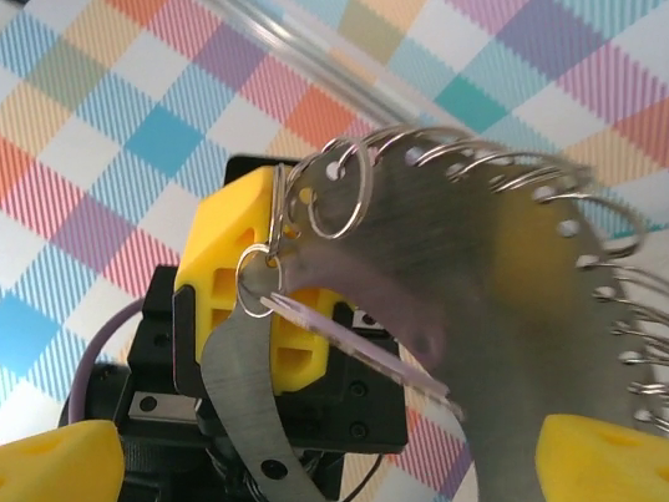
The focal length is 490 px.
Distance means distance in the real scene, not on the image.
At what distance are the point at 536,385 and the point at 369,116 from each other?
2.444ft

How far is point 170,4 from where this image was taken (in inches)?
30.35

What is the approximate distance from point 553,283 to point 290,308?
6.3cm

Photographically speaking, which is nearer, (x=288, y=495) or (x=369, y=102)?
(x=288, y=495)

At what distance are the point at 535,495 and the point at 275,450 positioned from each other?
0.07m

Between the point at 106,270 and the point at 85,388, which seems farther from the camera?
the point at 106,270

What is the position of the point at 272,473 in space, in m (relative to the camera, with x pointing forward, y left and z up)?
(0.142, 0.018, -0.066)

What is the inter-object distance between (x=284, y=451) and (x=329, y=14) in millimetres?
684

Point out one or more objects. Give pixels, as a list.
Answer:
- lilac key [356, 338]

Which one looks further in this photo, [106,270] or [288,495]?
[106,270]

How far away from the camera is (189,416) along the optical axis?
0.17 m

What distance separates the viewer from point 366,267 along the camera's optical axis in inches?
4.63

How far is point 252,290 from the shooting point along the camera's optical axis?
0.421 ft

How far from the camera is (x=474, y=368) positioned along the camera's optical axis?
11.5 centimetres

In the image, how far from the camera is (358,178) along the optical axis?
0.11 meters

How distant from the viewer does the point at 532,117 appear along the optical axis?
652mm

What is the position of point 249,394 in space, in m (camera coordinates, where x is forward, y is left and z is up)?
(0.137, 0.024, -0.040)

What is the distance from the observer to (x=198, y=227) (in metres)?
0.14
